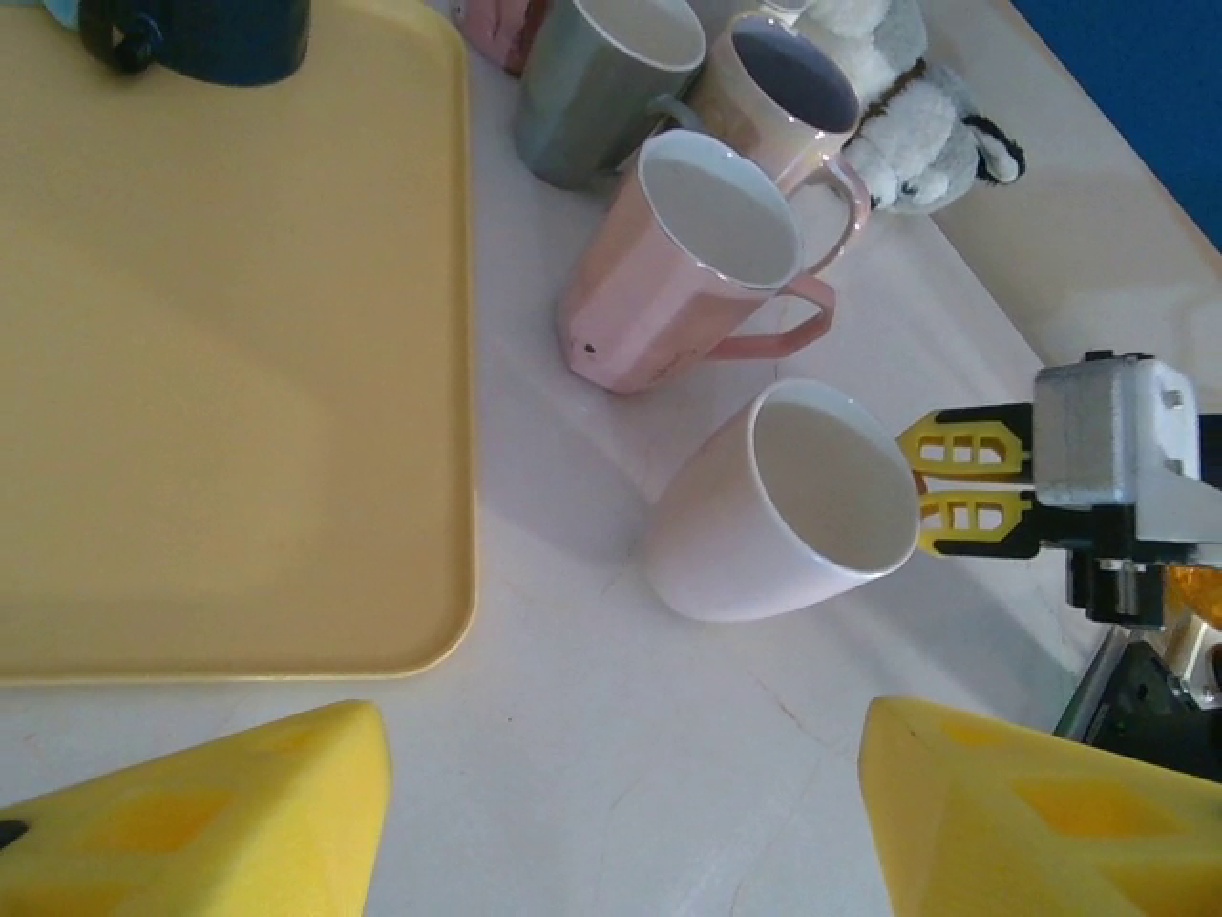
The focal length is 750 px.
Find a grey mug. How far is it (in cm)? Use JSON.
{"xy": [592, 86], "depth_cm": 37.2}
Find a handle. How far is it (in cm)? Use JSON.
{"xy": [778, 344], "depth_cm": 37.5}
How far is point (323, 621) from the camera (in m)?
0.276
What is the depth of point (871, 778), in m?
0.091
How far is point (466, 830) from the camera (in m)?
0.271
